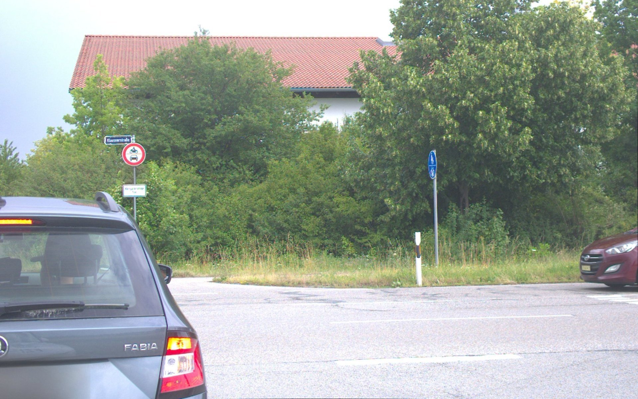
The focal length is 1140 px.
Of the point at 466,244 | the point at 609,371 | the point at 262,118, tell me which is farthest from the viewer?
the point at 262,118

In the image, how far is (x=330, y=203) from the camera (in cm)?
3262

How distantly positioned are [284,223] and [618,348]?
2266 cm

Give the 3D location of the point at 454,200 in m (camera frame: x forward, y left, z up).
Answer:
(33.97, -4.09, -0.17)

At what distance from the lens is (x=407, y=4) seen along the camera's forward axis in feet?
104

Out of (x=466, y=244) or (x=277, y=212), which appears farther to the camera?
(x=277, y=212)

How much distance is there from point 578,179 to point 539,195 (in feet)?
12.3

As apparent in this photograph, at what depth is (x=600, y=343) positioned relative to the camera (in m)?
11.1

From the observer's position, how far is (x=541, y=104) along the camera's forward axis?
1136 inches

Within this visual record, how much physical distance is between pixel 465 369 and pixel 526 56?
793 inches

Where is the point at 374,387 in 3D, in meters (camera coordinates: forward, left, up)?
(8.82, -0.44, -1.47)

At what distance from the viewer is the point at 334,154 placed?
3604 cm

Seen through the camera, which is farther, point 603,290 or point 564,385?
point 603,290

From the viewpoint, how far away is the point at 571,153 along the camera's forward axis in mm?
30623

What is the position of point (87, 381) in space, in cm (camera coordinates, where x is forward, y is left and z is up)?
(393, 79, -64)

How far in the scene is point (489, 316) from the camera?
14.6m

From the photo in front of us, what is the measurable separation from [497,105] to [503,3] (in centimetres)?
387

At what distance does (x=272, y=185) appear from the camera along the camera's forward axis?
33.7 m

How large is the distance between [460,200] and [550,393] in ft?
75.0

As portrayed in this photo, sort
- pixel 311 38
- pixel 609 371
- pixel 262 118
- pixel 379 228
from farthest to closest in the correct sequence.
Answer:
pixel 311 38
pixel 262 118
pixel 379 228
pixel 609 371

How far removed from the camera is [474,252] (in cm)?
2958

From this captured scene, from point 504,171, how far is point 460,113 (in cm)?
232

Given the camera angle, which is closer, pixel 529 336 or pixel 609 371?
pixel 609 371
